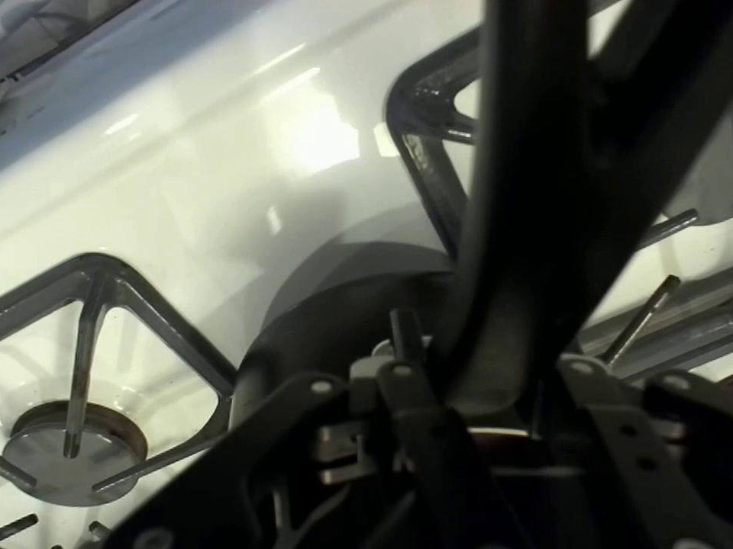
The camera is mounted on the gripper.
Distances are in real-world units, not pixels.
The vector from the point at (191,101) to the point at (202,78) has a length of 0.011 m.
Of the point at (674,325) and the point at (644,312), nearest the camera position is the point at (644,312).
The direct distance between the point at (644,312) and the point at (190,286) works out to 0.252 m.
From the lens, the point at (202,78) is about 0.226 m away.
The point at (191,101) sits 0.231 m from the camera.
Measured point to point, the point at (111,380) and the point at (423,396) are 0.293 m apart.
